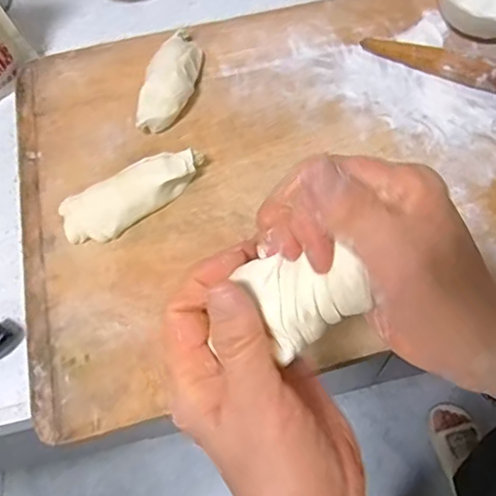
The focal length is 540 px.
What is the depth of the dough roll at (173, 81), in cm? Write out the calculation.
Edge pixels: (185, 30), (152, 133)
Physical span ~ 11.0 cm
Span in the image = sqrt((185 - 152)**2 + (133 - 30)**2) = 108 px
Depth = focal length * physical span / span in the image = 540 * 11.0 / 108 = 55.0 cm
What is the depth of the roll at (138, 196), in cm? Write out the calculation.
Edge pixels: (64, 232), (202, 161)
Physical span ~ 14.1 cm
Span in the image = sqrt((202 - 64)**2 + (232 - 161)**2) = 155 px
Depth = focal length * physical span / span in the image = 540 * 14.1 / 155 = 49.1 cm
